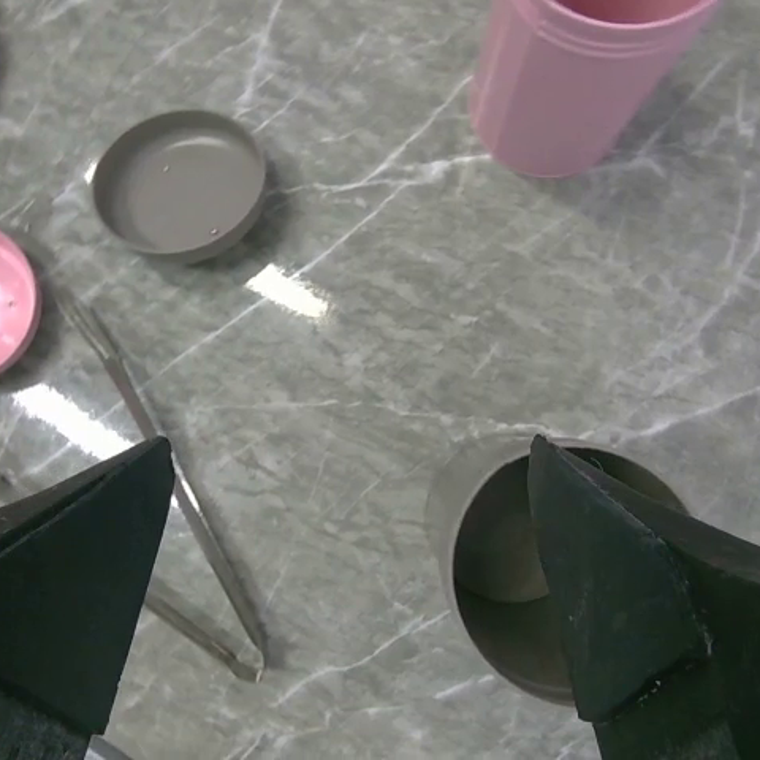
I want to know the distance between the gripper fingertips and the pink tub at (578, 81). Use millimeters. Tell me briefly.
Around 244 mm, I'd say.

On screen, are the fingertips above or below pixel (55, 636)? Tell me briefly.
In the 2D image, the fingertips are above pixel (55, 636).

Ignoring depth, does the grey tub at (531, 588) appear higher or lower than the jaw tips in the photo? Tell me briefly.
In the photo, the grey tub at (531, 588) appears lower than the jaw tips.

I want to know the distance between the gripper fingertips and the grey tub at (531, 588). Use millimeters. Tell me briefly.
Around 287 mm, I'd say.

